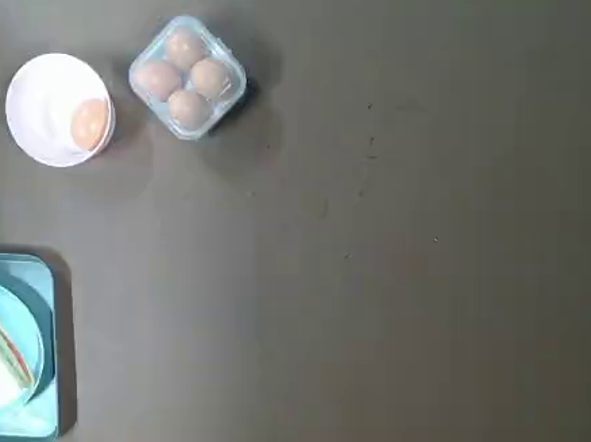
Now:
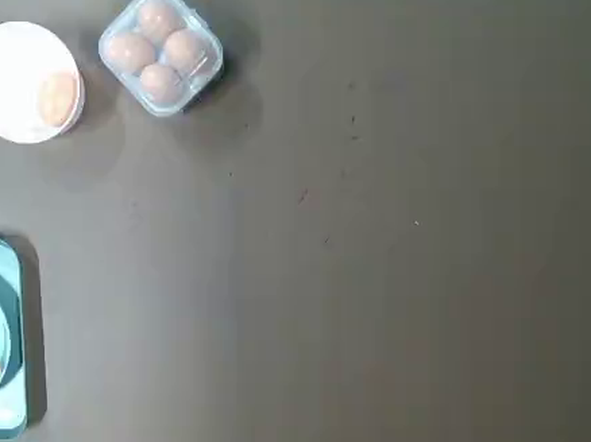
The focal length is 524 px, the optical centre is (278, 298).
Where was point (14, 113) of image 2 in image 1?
[50, 138]
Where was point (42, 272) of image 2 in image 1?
[74, 287]
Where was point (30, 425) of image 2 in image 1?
[61, 433]
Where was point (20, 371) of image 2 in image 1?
[53, 381]
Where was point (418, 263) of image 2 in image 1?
[436, 277]
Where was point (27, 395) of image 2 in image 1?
[59, 405]
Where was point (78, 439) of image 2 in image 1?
out of view
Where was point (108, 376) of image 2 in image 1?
[136, 387]
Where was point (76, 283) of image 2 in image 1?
[106, 298]
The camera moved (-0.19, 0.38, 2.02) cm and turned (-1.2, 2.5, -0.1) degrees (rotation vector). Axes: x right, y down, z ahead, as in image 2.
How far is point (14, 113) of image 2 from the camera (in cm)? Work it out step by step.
In image 1: (50, 138)
Lens distortion: small
With the camera's turn undone = (50, 138) rotated by (1.2, -2.5, 0.1) degrees = (21, 122)
Disparity in y = 122 - 113 = 9 px, too small to triangulate
Depth by eye ≈ 55.7 cm
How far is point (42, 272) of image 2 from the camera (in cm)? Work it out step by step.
In image 1: (74, 287)
Lens distortion: small
With the camera's turn undone = (74, 287) rotated by (1.2, -2.5, 0.1) degrees = (47, 275)
Disparity in x = 47 - 42 = 5 px, too small to triangulate
Depth by eye ≈ 61.3 cm
